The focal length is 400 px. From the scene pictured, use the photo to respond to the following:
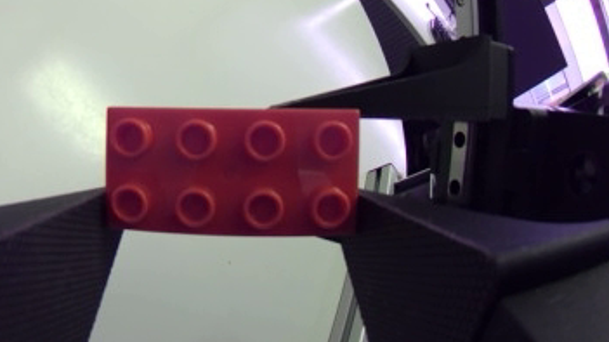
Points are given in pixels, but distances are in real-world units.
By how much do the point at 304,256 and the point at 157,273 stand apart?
168 millimetres

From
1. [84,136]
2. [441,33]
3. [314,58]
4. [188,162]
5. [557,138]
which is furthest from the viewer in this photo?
[441,33]

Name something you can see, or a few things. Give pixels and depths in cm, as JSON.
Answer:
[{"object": "red brick", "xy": [231, 169], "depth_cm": 9.8}]

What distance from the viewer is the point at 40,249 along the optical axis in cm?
6.2

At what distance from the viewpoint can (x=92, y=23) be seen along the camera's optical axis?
266mm

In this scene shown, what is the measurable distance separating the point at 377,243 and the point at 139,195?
6.1cm

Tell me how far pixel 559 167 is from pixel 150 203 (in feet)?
0.480

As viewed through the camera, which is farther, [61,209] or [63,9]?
[63,9]

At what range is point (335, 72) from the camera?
582 mm

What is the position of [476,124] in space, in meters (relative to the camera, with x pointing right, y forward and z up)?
(0.071, 0.152, 0.016)

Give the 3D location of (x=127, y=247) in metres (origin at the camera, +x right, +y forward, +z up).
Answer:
(-0.116, 0.246, -0.056)

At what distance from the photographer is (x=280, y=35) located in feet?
1.604

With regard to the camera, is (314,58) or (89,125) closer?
(89,125)

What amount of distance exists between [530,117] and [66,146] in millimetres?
262

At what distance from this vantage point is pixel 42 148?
8.36 inches

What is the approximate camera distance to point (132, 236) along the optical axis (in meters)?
0.252

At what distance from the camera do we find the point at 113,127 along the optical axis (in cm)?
9.2

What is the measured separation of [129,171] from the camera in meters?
0.094
